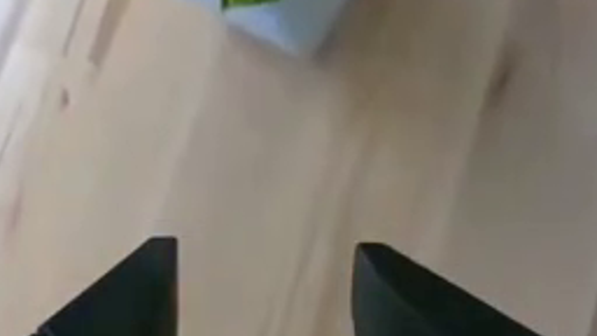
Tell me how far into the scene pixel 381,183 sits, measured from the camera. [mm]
It's 241 mm away.
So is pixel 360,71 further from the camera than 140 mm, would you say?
yes
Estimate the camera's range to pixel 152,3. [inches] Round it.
The depth is 11 in.
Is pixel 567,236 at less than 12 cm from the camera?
no
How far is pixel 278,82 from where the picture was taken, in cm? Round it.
About 26 cm from the camera.
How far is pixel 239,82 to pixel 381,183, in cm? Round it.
~6 cm
